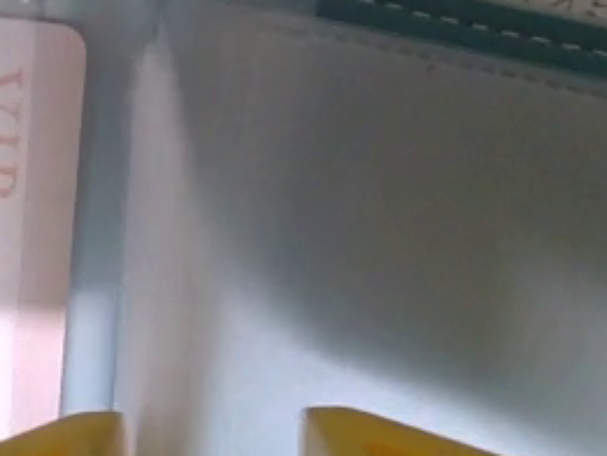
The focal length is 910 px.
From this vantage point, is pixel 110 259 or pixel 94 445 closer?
pixel 94 445

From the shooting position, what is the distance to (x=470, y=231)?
0.110m

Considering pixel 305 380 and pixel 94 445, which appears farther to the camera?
pixel 305 380

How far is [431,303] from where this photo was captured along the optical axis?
114 mm

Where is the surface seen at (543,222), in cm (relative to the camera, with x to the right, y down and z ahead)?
(2.7, -0.1, 10.9)

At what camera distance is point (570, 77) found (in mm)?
103

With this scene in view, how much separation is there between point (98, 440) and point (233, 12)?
0.047 m

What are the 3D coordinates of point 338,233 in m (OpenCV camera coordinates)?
(0.004, 0.000, 0.109)

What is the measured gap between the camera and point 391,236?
11.0 centimetres

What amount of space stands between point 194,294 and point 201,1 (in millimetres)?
35

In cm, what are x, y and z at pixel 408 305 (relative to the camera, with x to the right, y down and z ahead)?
(1.2, 0.9, 11.4)

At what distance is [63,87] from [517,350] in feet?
0.206

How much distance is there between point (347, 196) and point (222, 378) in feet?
0.092

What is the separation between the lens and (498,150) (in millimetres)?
106

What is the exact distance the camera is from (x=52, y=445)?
83 millimetres

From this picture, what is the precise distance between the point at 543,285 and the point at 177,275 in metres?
0.043

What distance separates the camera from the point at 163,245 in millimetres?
107

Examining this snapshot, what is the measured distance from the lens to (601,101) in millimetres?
104

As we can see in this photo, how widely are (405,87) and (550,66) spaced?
0.016 meters

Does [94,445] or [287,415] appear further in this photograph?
[287,415]

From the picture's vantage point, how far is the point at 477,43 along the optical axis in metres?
0.102
